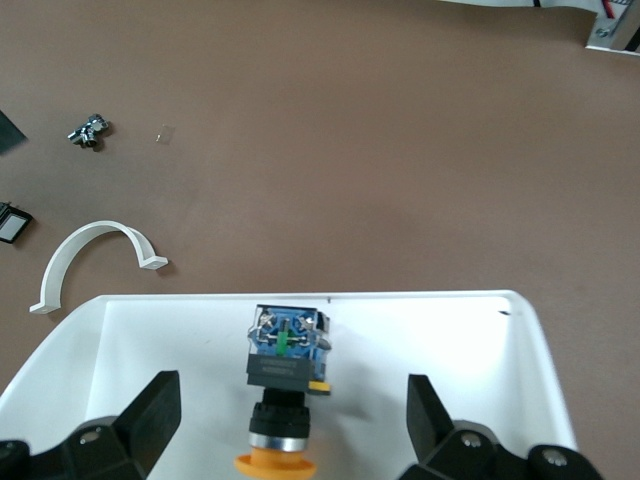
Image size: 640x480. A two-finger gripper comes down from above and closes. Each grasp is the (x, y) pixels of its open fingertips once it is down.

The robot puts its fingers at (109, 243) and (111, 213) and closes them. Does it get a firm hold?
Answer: Yes

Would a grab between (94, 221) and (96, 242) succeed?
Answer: Yes

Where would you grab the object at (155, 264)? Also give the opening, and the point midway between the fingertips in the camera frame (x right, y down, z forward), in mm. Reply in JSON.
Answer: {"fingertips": [[99, 242], [105, 217]], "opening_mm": 36, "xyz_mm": [-308, -16, 538]}

